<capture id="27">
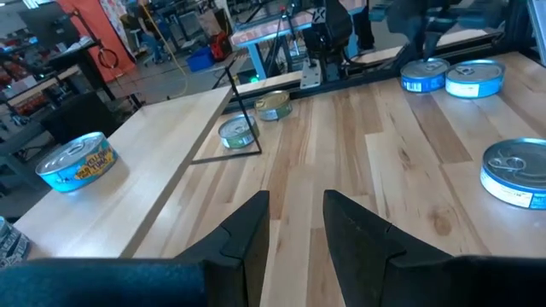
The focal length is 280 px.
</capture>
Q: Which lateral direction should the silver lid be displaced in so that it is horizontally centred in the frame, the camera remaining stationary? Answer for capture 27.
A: right
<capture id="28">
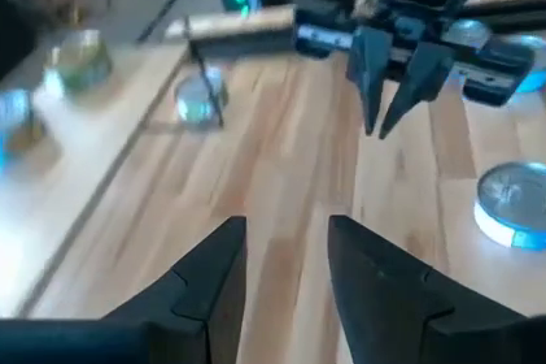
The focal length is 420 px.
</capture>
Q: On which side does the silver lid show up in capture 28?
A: left
